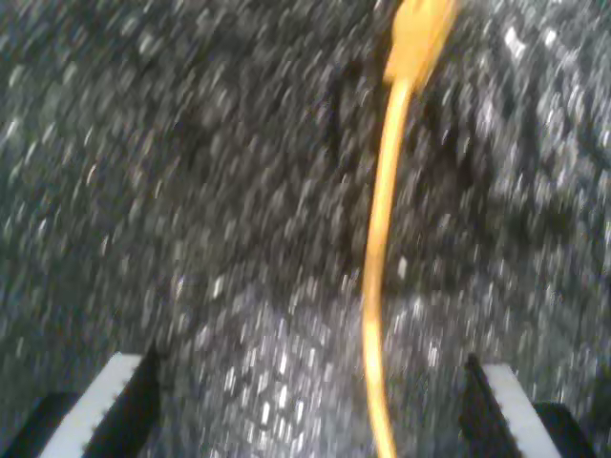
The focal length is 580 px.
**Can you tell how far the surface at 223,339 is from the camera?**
209 millimetres

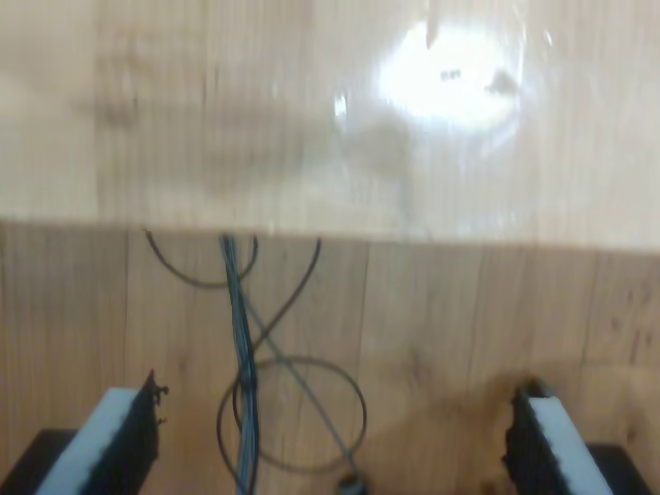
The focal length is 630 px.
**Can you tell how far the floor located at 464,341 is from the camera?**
294 millimetres

